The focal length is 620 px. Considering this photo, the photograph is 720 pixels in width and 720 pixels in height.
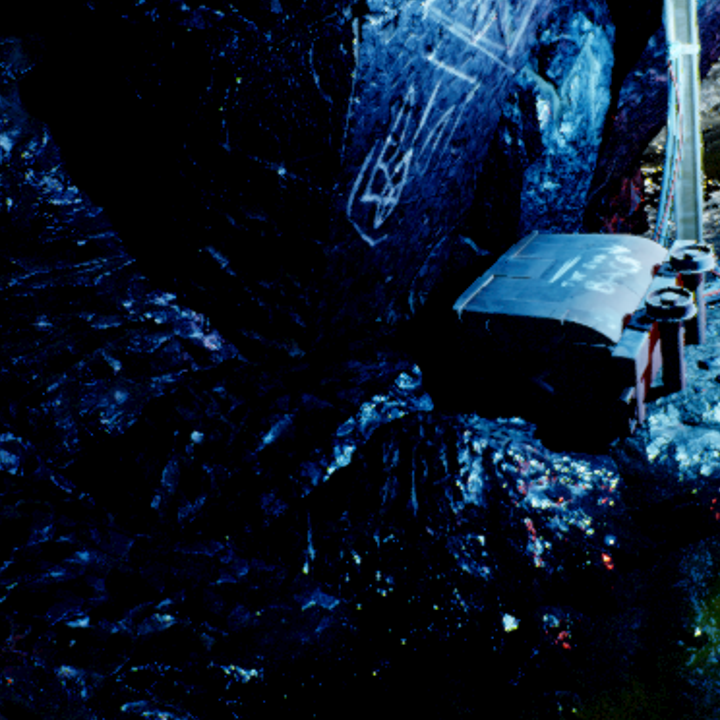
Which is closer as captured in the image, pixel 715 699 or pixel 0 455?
pixel 715 699

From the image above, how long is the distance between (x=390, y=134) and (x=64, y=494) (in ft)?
7.59

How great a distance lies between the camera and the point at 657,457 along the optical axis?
10.5ft

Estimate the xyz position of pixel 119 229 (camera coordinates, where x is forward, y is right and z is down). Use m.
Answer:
(3.23, -1.21, -0.69)

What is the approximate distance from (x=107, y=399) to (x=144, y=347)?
1.01 feet

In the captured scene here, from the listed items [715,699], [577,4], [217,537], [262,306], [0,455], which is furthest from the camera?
[577,4]

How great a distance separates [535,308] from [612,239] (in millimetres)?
1128

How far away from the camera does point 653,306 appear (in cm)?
335

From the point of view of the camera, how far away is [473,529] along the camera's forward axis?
2849mm

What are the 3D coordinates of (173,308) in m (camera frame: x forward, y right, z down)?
(3.55, -1.02, -0.32)

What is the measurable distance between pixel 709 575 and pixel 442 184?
2.79 m

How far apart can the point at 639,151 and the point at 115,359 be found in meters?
5.55

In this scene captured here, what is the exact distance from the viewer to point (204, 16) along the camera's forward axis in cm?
239

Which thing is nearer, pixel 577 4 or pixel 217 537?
pixel 217 537

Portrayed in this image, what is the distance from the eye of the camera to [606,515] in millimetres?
2917

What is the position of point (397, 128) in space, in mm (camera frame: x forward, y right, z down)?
(3356, 221, -1327)

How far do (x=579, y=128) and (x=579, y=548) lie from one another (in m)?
3.15

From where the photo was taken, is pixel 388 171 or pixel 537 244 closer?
pixel 388 171

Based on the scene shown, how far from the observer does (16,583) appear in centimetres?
234

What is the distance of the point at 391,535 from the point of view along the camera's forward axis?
2.90 metres

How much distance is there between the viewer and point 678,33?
4.01 m

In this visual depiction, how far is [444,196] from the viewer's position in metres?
4.31

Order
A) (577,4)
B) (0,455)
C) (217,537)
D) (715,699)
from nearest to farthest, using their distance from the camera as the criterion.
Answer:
1. (715,699)
2. (0,455)
3. (217,537)
4. (577,4)
